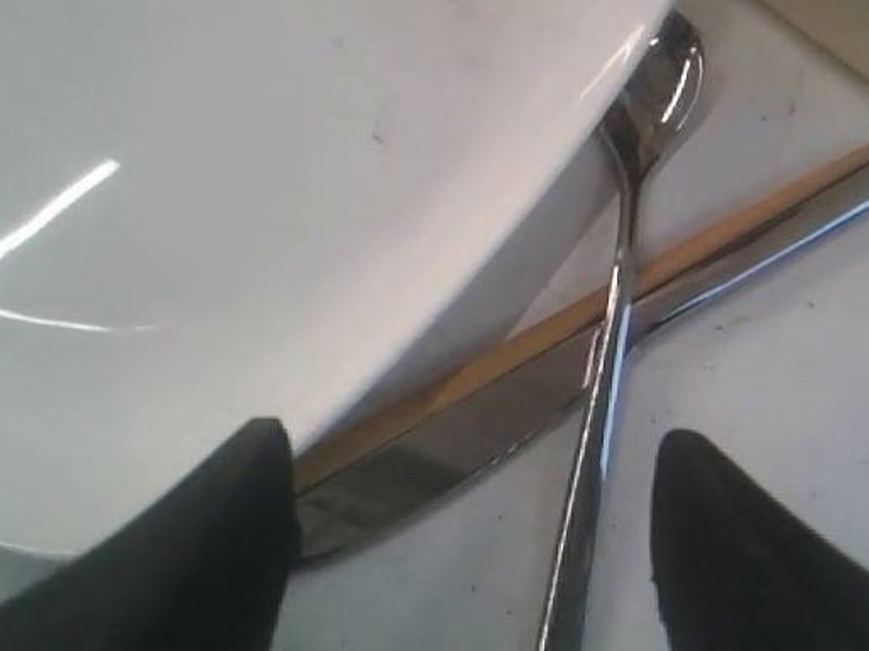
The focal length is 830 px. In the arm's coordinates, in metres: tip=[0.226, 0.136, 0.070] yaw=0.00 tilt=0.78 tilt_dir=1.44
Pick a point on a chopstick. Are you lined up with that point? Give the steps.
Chopstick: at (335, 452)
Where the gripper would land if lowered vertically: (450, 562)
Error right in the picture ≈ -0.026 m
Error up in the picture ≈ 0.021 m
Picture right, in the arm's axes = (cos(yaw), sin(yaw)) = (cos(0.00), sin(0.00)) = (1.000, 0.000)
Picture up, in the arm's axes = (-sin(yaw), cos(yaw)) = (0.000, 1.000)
Move = error right * picture right + error up * picture up = -0.026 * (1.000, 0.000) + 0.021 * (0.000, 1.000) = (-0.026, 0.021) m
Target = tip + move = (0.226, 0.136) + (-0.026, 0.021) = (0.200, 0.157) m
Length of the move = sqrt((-0.026)^2 + 0.021^2) = 0.033 m
Lined up (within 0.02 m)? 0.033 >= 0.02, so no
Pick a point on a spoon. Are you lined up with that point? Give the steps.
Spoon: at (646, 115)
Where the gripper would land if lowered vertically: (450, 562)
Error right in the picture ≈ 0.049 m
Error up in the picture ≈ 0.115 m
Picture right, in the arm's axes = (cos(yaw), sin(yaw)) = (cos(0.00), sin(0.00)) = (1.000, 0.000)
Picture up, in the arm's axes = (-sin(yaw), cos(yaw)) = (0.000, 1.000)
Move = error right * picture right + error up * picture up = 0.049 * (1.000, 0.000) + 0.115 * (0.000, 1.000) = (0.049, 0.115) m
Target = tip + move = (0.226, 0.136) + (0.049, 0.115) = (0.275, 0.251) m
Length of the move = sqrt(0.049^2 + 0.115^2) = 0.125 m
Lined up (within 0.02 m)? 0.125 >= 0.02, so no
